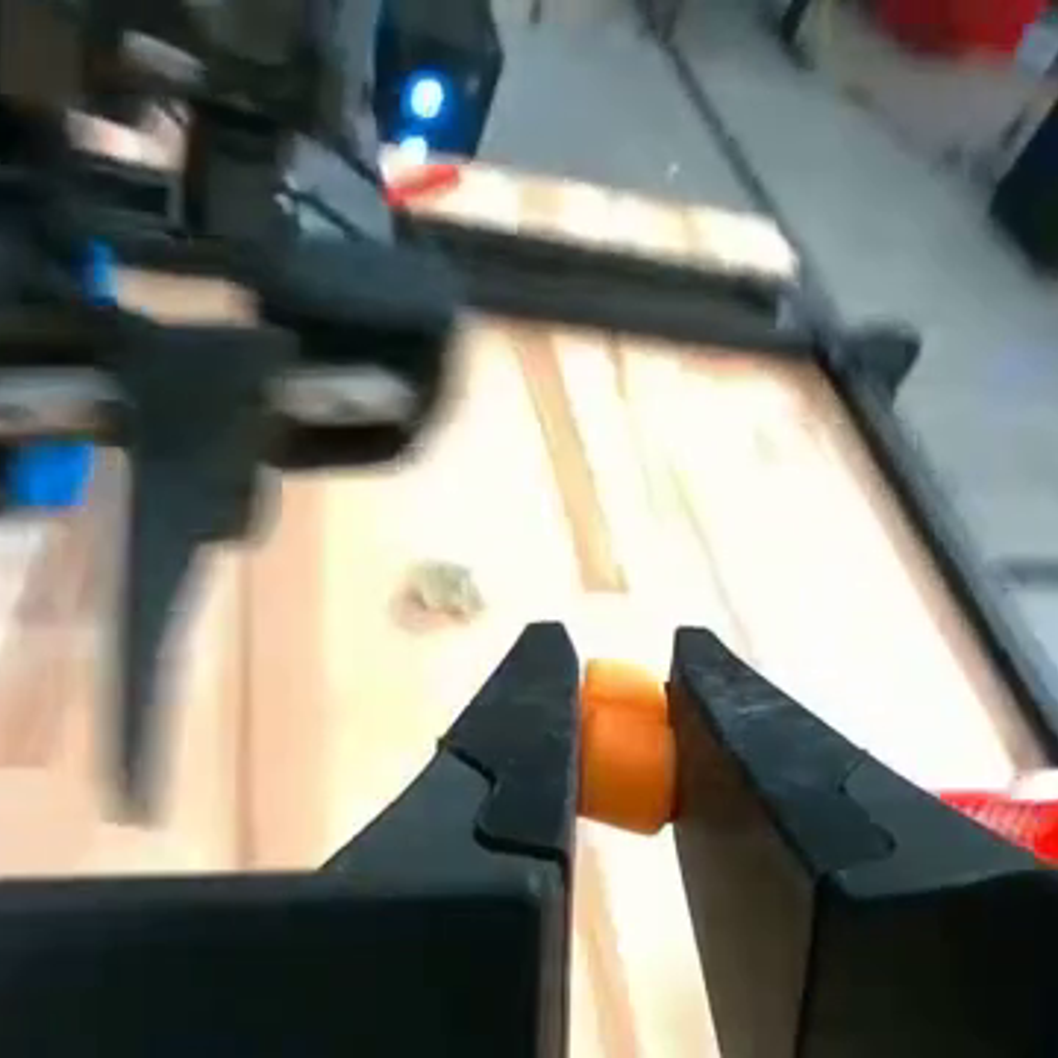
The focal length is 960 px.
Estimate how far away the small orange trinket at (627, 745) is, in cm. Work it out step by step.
Actual span ~ 1.6 cm
Edge pixels: (625, 829), (629, 665)
Apparent span = sqrt((629 - 625)**2 + (829 - 665)**2) = 164 px
Distance = focal length * actual span / apparent span = 960 * 1.6 / 164 = 9.4 cm
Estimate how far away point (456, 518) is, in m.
0.433
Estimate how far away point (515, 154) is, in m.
2.644
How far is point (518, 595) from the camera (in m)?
0.413
